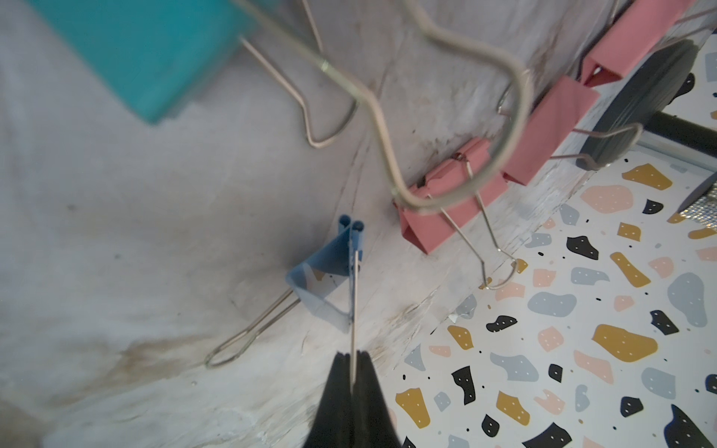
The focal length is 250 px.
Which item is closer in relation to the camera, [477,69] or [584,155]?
[477,69]

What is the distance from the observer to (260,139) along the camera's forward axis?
6.3cm

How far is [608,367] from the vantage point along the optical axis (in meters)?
0.332

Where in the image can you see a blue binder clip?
[325, 279]

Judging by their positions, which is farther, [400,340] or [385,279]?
[400,340]

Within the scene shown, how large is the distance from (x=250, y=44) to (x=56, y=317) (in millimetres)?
74

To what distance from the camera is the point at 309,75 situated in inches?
2.37

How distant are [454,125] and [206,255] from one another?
0.103m

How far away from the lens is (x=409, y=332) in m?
0.274

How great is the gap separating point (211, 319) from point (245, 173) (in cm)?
5.5

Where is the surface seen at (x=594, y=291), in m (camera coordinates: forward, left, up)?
(0.368, -0.354, -0.094)

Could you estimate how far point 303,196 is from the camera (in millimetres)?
81

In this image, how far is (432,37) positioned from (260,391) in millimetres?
177

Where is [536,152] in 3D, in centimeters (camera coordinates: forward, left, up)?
(13.3, -9.7, 3.4)

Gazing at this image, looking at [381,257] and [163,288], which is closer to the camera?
[163,288]

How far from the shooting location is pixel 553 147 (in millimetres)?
130

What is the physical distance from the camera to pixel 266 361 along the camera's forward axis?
13.0 cm

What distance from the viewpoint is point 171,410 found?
0.353 ft
